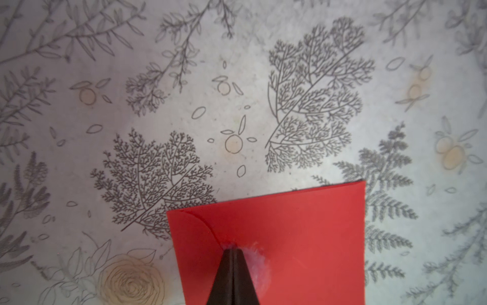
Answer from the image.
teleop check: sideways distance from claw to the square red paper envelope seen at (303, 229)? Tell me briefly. Roughly 3.6 cm to the right for the square red paper envelope seen at (303, 229).
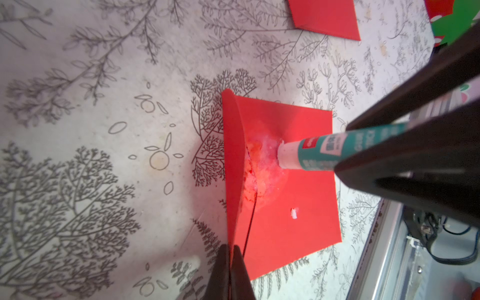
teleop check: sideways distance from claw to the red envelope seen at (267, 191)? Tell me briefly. Roughly 2.2 cm to the right for the red envelope seen at (267, 191).
